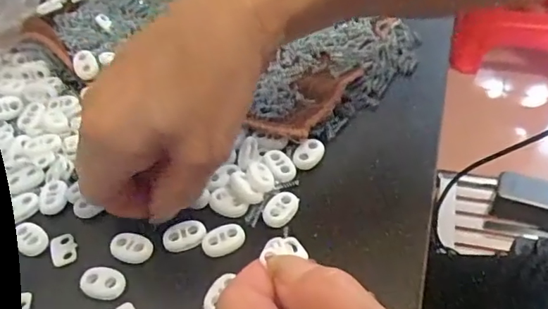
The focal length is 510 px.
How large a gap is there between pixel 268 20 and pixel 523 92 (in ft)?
4.53

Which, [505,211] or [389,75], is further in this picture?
[505,211]

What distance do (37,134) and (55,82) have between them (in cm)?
5.6

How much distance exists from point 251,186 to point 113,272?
8.3cm

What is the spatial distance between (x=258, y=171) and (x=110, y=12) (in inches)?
8.80

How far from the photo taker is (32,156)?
12.31 inches

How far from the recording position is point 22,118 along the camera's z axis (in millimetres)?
345

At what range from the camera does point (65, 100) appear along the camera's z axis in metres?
0.35

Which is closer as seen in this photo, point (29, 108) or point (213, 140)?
point (213, 140)

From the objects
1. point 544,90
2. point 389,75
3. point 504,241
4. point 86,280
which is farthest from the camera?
point 544,90

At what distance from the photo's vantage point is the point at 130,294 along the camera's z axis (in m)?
0.25

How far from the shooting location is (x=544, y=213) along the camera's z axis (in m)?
0.73

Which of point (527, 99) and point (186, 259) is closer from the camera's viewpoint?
point (186, 259)

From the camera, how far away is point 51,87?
0.36 m

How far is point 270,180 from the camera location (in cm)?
27.9

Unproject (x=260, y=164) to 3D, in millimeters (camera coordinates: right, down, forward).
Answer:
(-8, 6, 291)

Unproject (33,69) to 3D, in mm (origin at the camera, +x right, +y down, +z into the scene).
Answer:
(-175, -62, 371)

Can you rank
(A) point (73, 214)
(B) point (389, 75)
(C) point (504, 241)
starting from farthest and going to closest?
1. (C) point (504, 241)
2. (B) point (389, 75)
3. (A) point (73, 214)

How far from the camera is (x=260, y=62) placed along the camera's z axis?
224mm

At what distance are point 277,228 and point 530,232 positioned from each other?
601 mm

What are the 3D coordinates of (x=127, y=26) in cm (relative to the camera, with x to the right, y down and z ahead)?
(-11.7, -10.2, 40.8)

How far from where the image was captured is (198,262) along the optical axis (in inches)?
10.46
